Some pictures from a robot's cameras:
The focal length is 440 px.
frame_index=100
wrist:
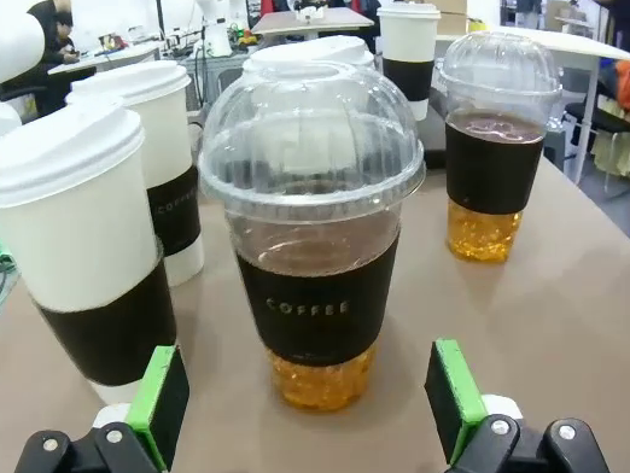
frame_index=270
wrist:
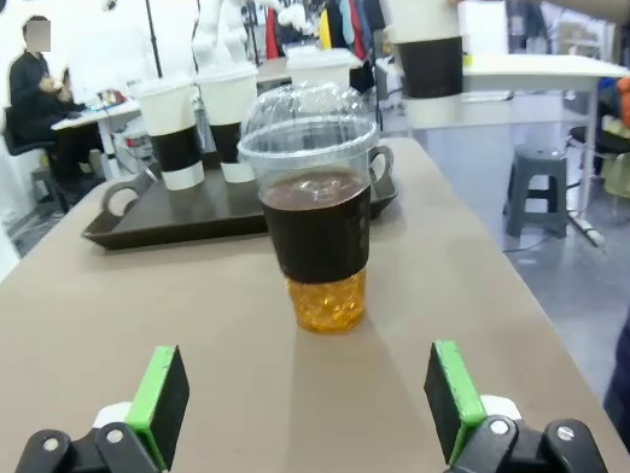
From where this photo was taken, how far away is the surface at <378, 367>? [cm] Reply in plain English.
The surface at <378, 367> sits 29.0 centimeters from the camera.
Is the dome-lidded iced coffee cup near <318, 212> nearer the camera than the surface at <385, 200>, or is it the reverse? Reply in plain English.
Of the dome-lidded iced coffee cup near <318, 212> and the surface at <385, 200>, the lower depth value goes to the dome-lidded iced coffee cup near <318, 212>.
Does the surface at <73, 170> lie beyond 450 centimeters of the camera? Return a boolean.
false
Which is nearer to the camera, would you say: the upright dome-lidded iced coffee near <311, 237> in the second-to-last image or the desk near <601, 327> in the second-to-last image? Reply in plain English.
Between the upright dome-lidded iced coffee near <311, 237> in the second-to-last image and the desk near <601, 327> in the second-to-last image, the one closer to the camera is the upright dome-lidded iced coffee.
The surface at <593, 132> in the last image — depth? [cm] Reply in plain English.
In camera coordinates, the surface at <593, 132> in the last image has a depth of 187.8 centimeters.
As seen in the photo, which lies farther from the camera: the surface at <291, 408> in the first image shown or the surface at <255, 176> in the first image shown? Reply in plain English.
Depth comparison of the surface at <291, 408> in the first image shown and the surface at <255, 176> in the first image shown: the farther is the surface at <291, 408> in the first image shown.
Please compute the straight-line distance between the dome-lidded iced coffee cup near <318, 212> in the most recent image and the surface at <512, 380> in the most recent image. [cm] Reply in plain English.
The segment joining the dome-lidded iced coffee cup near <318, 212> in the most recent image and the surface at <512, 380> in the most recent image has a length of 16.8 centimeters.
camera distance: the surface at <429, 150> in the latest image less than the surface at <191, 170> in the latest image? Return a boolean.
false
